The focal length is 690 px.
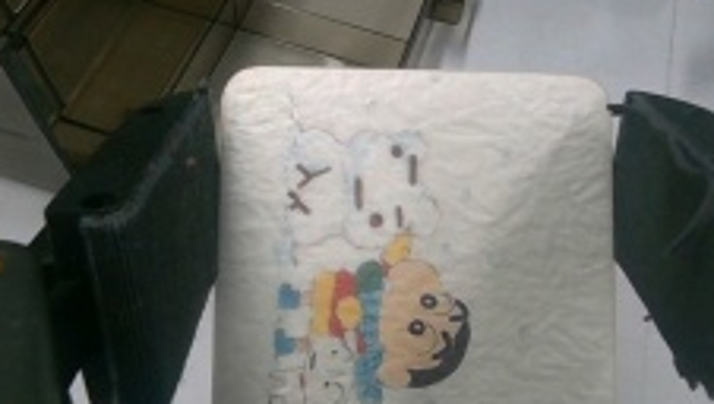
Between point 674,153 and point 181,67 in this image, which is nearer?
point 674,153

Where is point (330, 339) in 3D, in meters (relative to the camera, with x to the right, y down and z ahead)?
(-0.003, 0.018, 0.088)

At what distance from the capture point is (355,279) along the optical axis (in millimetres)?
88

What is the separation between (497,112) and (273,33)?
0.564 ft

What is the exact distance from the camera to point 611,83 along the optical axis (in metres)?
0.249

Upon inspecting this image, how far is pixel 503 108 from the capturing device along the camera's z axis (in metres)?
0.091

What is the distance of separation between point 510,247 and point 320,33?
175 millimetres

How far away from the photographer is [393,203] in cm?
8.9

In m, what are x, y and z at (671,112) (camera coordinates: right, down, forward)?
(0.041, -0.012, 0.089)

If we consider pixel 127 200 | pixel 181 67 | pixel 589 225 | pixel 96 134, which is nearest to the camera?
pixel 127 200

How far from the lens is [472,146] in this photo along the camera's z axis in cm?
9.0

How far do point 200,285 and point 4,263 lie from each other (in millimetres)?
24

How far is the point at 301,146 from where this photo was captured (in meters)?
0.090

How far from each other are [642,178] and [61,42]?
14.6 cm

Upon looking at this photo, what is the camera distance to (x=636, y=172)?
89 mm

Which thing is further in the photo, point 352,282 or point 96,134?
point 96,134

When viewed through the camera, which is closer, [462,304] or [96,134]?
[462,304]

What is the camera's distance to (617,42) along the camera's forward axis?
26.1cm

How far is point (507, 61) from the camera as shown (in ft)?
0.829

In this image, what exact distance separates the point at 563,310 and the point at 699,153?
0.084 ft

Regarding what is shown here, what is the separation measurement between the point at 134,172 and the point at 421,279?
3.8 cm

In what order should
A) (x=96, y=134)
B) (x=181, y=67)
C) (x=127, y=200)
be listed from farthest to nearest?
(x=181, y=67)
(x=96, y=134)
(x=127, y=200)

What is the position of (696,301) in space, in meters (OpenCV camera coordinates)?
(0.039, 0.011, 0.077)
